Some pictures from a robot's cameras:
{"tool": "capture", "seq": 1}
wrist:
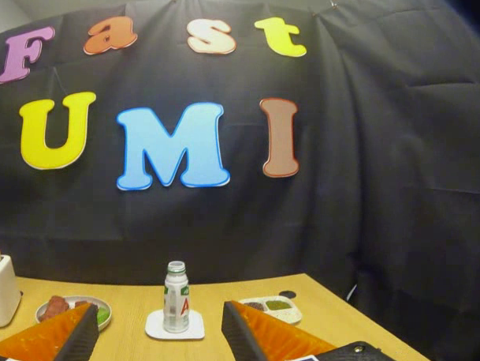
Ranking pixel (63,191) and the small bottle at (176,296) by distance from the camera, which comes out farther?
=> pixel (63,191)
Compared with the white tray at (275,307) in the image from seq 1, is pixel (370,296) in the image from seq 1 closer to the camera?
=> no
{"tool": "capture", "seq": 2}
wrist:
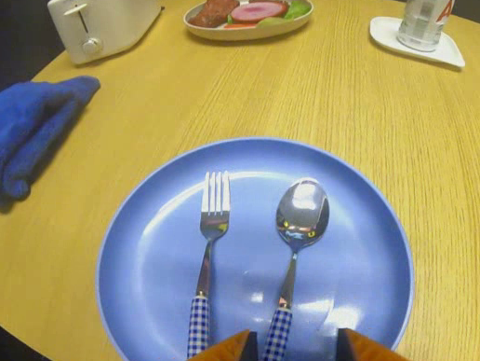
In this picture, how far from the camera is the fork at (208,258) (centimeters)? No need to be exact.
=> 20
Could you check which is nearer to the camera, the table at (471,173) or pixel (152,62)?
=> table at (471,173)
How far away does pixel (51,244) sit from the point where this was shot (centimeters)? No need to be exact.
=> 25
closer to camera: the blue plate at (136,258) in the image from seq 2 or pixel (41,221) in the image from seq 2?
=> blue plate at (136,258) in the image from seq 2
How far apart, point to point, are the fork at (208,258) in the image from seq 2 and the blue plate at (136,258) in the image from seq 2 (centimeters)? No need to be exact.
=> 5
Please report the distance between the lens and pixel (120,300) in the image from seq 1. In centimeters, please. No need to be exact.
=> 62
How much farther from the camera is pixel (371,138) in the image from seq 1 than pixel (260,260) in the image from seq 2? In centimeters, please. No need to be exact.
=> 63
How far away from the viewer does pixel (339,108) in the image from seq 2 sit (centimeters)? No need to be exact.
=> 29
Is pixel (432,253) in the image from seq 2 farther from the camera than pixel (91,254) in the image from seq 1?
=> no
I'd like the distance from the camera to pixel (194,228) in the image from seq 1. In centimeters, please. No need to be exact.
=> 78
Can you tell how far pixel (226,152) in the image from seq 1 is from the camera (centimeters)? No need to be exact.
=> 80
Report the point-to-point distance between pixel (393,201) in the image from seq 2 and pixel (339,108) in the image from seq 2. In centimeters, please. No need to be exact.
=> 13
